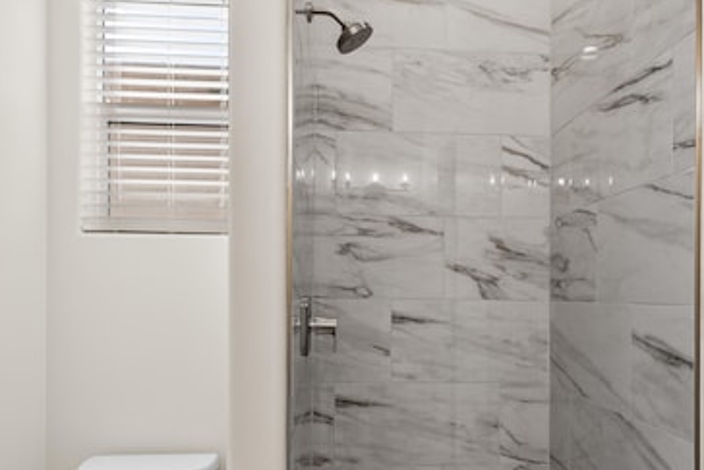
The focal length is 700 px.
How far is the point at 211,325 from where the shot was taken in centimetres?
224

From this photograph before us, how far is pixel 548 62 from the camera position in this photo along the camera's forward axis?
7.18 ft

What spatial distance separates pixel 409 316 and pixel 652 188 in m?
0.90

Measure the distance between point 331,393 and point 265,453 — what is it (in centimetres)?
85

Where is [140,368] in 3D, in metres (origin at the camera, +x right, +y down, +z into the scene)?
(-0.68, 0.43, 2.23)

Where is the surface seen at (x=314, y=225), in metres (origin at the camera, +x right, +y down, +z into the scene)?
(-0.10, -0.02, 1.93)

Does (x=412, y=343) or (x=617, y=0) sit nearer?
(x=617, y=0)

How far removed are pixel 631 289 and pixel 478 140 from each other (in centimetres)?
79

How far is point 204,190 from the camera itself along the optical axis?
2.31 meters

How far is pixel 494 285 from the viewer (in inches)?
84.6

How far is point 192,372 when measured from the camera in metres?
2.23

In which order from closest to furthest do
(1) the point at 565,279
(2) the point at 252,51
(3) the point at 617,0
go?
(2) the point at 252,51, (3) the point at 617,0, (1) the point at 565,279

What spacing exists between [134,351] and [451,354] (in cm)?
101

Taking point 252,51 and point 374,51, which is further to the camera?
point 374,51

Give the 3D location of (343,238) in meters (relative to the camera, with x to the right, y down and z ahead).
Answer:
(-0.03, 0.01, 2.15)

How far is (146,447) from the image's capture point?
220 cm

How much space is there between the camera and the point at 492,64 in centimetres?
218

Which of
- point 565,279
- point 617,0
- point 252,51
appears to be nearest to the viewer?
point 252,51

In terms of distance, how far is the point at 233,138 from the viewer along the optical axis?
131 centimetres

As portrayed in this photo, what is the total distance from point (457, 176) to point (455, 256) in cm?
24

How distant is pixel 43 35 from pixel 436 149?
1.29m

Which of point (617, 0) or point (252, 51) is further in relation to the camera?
point (617, 0)

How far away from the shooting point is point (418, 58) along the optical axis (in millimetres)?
2186
